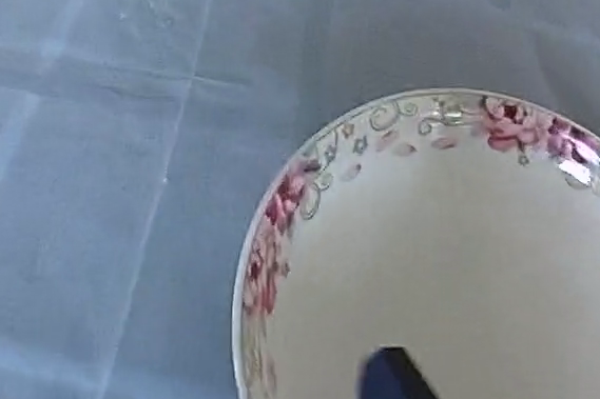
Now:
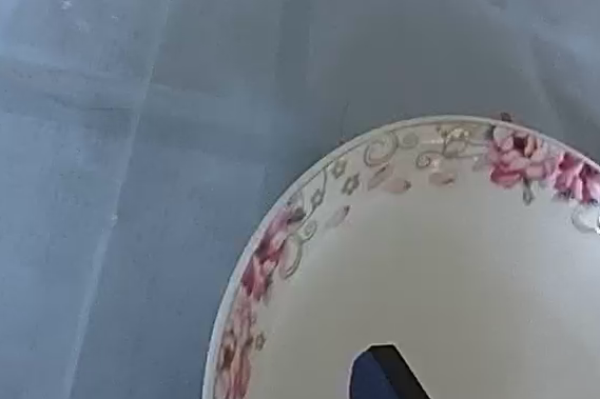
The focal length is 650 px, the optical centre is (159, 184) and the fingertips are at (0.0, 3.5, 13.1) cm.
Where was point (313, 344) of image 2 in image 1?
[331, 277]
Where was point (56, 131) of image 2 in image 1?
[115, 115]
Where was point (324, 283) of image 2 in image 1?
[339, 228]
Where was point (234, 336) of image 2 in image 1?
[261, 257]
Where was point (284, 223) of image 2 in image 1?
[301, 171]
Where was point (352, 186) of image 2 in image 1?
[362, 147]
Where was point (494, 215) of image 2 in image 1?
[492, 174]
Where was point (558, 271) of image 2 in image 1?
[554, 222]
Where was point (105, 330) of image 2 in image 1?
[156, 269]
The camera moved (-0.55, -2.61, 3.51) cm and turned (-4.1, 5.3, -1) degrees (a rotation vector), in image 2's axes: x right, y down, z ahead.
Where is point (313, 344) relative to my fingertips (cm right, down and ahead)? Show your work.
In image 1: (331, 277)
Lens distortion: small
With the camera's turn undone = (331, 277) rotated by (4.1, -5.3, 1) degrees = (266, 231)
Disparity in y = 231 − 344 = -113 px
Pixels from centre = 231 − 184 = 47 px
Depth = (focal length × move down − pixels from centre × move ahead) ÷ disparity = (650 × (-2.61) − 47 × 3.51) ÷ (-113) = (-1696.5 − 164.97) ÷ (-113) = -1861.47 ÷ (-113) = 16.5 cm
Right of the camera ≈ 4.1 cm
Down from the camera ≈ 4.3 cm
Offset = (right, down, depth) − fingertips = (4.1, 4.3, 16.5) − (0.0, 3.5, 13.1) = (4.1, 0.8, 3.4) cm
Would the fingertips close on that exact spot? no
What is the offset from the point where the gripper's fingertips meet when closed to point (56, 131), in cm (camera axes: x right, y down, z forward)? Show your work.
In image 1: (115, 115)
Lens distortion: small
With the camera's turn undone = (115, 115) rotated by (4.1, -5.3, 1) degrees = (55, 65)
Disparity in y = 65 − 131 = -66 px
Pixels from centre = 65 − 184 = -119 px
Depth = (focal length × move down − pixels from centre × move ahead) ÷ disparity = (650 × (-2.61) − (-119) × 3.51) ÷ (-66) = (-1696.5 − (-417.69)) ÷ (-66) = -1278.81 ÷ (-66) = 19.4 cm
Right of the camera = (x − centre x) × depth ÷ focal length = (56 − 159) × 19.4 ÷ 650 = -3.1 cm
Down from the camera = (y − centre y) × depth ÷ focal length = (131 − 184) × 19.4 ÷ 650 = -1.6 cm
Offset = (right, down, depth) − fingertips = (-3.1, -1.6, 19.4) − (0.0, 3.5, 13.1) = (-3.1, -5.1, 6.3) cm
Would the fingertips close on that exact spot? no
